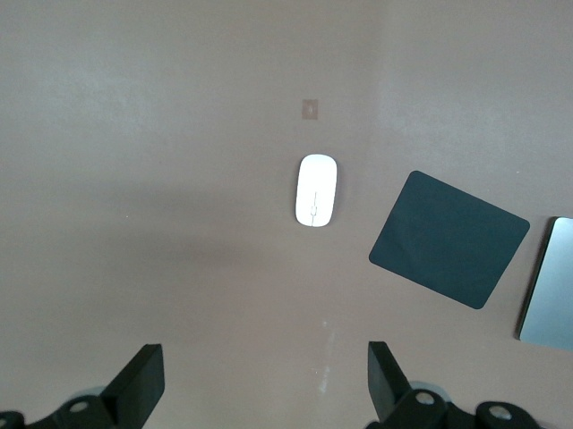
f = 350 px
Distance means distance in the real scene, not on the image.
Input: Any idea how far the spot at 531,371 is from the spot at 132,321?
Output: Roughly 68.5 cm.
Input: what depth is the spot at 124,156 at
Output: Roughly 56.0 cm.
Input: How far from the camera would you say the spot at 312,93 is?
Output: Roughly 52.5 cm.
Input: Any idea how far the spot at 60,318 is from the spot at 312,93?
Output: Roughly 58.6 cm.
Input: What is the depth value of the spot at 407,399?
Output: Roughly 10.4 cm.
Input: Judging by depth only, is the spot at 516,167 nearer to the viewer than the spot at 132,321?
Output: Yep.
Input: Not the pixel distance, the real one: how far is the spot at 124,156 from the spot at 407,399?
Output: Roughly 56.8 cm.
Input: Please verify whether the lens is less than 30 cm from the spot at 531,371.
Output: Nope.
